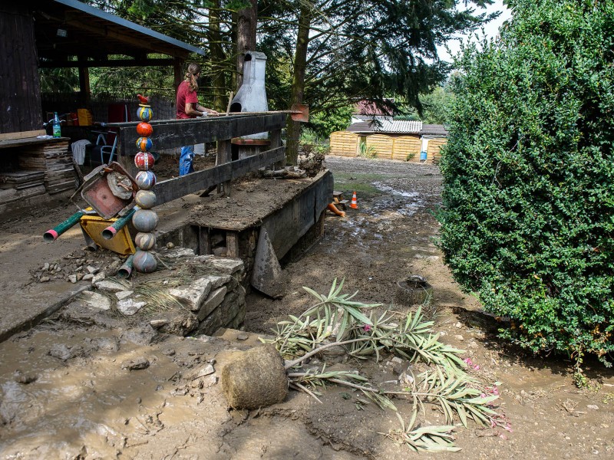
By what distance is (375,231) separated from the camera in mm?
11469

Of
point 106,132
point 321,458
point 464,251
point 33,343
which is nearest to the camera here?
point 321,458

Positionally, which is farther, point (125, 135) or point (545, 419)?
point (125, 135)

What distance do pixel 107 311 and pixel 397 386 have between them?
234 cm

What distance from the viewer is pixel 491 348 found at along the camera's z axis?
4.80 m

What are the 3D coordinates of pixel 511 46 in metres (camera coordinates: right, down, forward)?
(1.99, -1.78, 4.62)

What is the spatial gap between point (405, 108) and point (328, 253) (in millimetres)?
7115

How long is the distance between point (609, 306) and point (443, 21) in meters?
9.79

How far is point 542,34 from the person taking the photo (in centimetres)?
429

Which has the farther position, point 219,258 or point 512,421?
point 219,258

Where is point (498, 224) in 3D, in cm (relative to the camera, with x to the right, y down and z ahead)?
(177, -5, 440)

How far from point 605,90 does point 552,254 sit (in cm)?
137

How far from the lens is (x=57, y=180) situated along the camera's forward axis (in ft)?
23.1

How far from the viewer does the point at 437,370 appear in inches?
148

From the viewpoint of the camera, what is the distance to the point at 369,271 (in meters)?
8.21

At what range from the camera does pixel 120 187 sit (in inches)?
171

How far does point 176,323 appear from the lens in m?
3.73

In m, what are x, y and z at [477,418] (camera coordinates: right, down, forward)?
(1.23, 1.37, 3.44)

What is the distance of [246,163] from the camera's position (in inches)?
287

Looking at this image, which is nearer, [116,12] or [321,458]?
[321,458]

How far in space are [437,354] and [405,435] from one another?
1.16 metres

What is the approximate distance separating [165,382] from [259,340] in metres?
1.19

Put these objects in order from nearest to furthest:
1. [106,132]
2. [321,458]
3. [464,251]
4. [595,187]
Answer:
[321,458] < [595,187] < [464,251] < [106,132]
